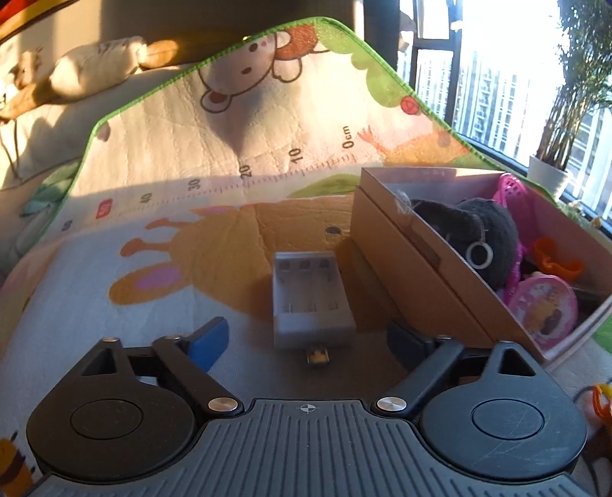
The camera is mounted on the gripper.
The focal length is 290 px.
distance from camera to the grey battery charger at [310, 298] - 7 inches.
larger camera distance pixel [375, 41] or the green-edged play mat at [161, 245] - Pixel [375, 41].
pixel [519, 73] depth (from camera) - 58 inches.
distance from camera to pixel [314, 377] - 6 inches.
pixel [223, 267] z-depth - 9 inches.
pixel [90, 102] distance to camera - 28 inches.
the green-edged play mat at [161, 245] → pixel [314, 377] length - 7 inches.
